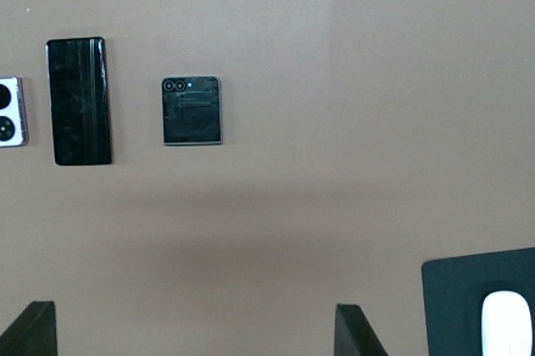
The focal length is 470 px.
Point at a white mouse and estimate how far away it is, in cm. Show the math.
Pixel: (506, 333)
Endpoints: (481, 332), (531, 332)
Size in pixels = 531 − 481 = 50 px
Real size ≈ 6.0 cm
Depth = focal length × real size ÷ size in pixels = 470 × 6.0 ÷ 50 = 56.4 cm
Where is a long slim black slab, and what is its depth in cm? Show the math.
Pixel: (79, 101)
Endpoints: (75, 38), (84, 165)
Size in pixels = √((84 − 75)² + (165 − 38)²) = 127 px
Real size ≈ 15.8 cm
Depth = focal length × real size ÷ size in pixels = 470 × 15.8 ÷ 127 = 58.5 cm
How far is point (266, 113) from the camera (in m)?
0.584
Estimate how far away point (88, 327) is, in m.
0.625
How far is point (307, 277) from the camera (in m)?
0.605
